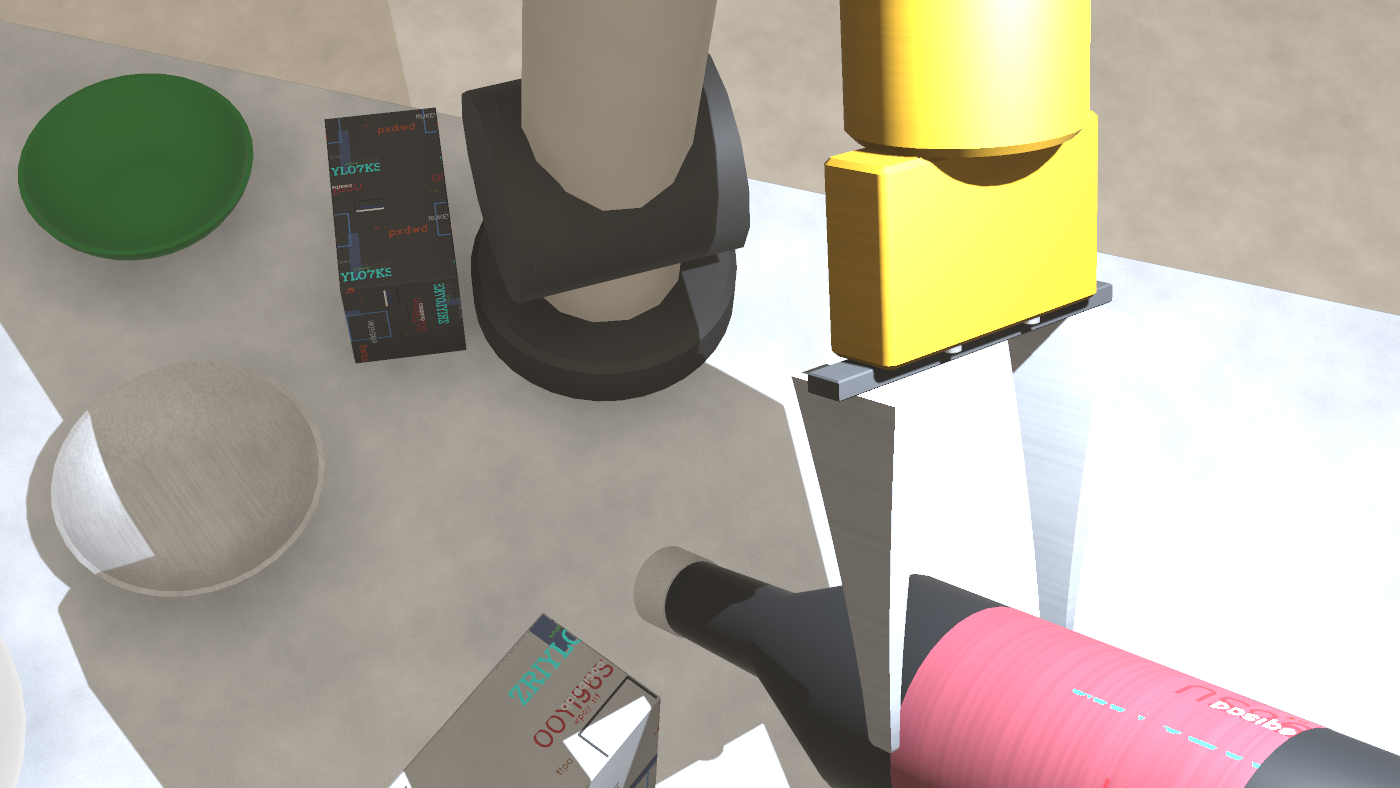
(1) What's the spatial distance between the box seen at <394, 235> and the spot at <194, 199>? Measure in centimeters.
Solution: about 15.7 centimetres
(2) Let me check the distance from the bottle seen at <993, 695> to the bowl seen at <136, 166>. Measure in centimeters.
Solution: about 70.8 centimetres
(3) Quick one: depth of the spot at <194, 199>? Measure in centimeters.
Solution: about 108.0 centimetres
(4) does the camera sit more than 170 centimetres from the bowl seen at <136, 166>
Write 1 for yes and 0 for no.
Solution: 0
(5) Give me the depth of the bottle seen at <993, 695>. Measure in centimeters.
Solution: about 55.2 centimetres
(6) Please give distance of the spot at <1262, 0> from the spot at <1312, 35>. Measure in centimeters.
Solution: about 7.5 centimetres
